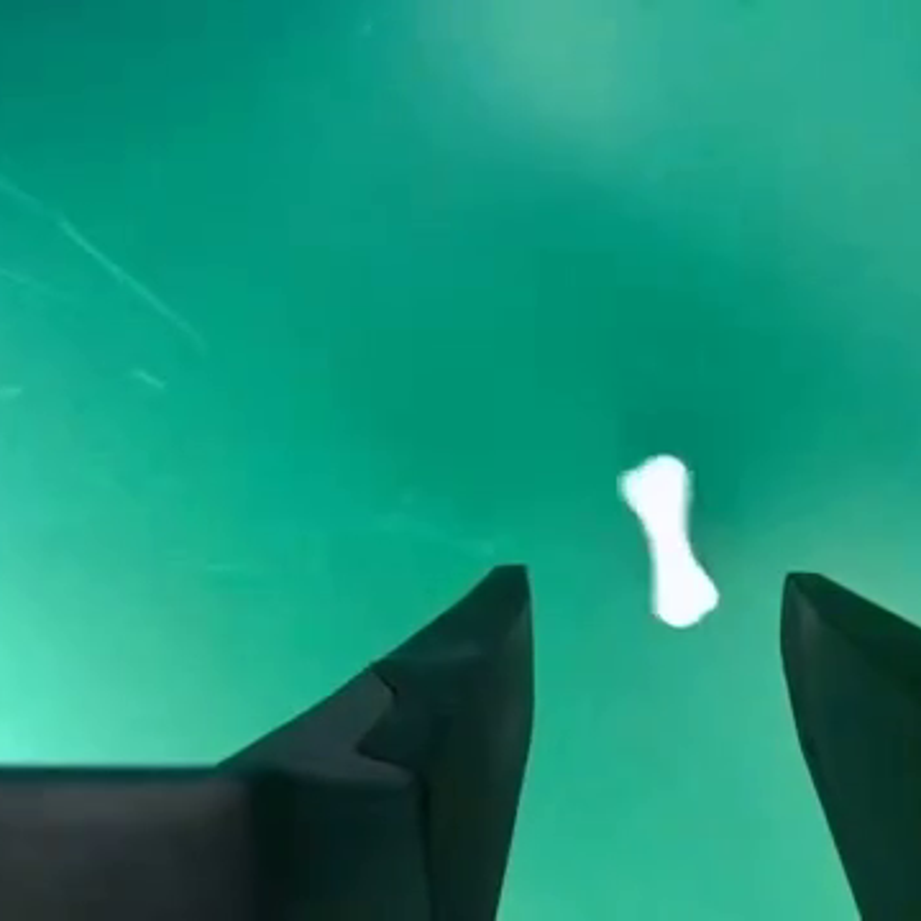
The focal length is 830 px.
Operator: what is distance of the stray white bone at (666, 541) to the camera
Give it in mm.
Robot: 125 millimeters.
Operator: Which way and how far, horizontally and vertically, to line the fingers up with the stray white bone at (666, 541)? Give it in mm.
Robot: 3 millimeters right, 1 millimeter up.
